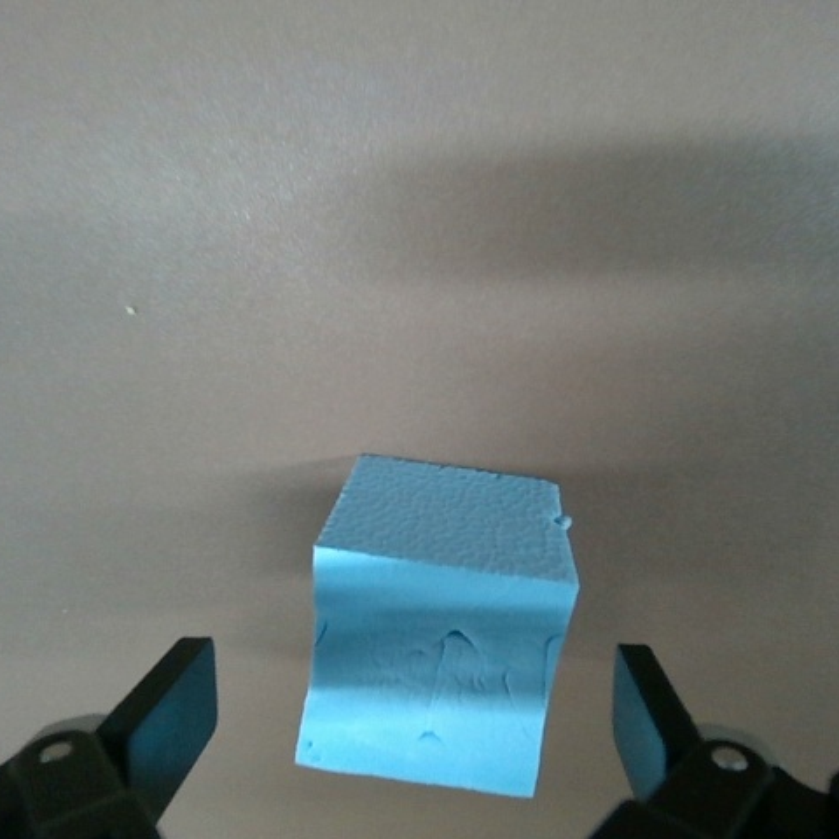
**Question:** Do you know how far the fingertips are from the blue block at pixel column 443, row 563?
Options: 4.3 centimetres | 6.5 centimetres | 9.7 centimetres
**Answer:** 4.3 centimetres

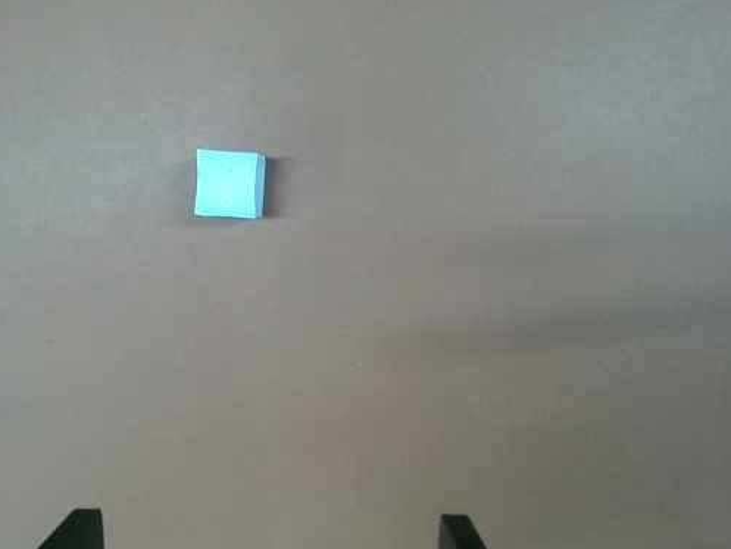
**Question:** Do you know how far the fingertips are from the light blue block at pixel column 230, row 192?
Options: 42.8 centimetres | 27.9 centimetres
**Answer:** 42.8 centimetres

